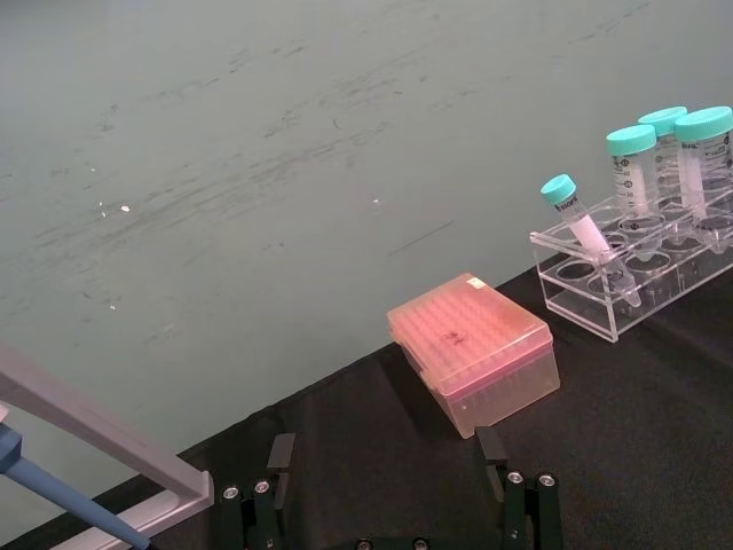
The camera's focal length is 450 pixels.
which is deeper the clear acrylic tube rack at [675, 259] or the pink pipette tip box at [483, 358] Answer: clear acrylic tube rack
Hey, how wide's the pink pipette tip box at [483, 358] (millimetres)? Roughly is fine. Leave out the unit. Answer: 89
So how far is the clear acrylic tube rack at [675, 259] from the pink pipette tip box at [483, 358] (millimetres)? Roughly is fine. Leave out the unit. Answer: 185
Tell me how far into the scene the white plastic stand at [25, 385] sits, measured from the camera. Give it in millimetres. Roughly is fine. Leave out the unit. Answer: 260
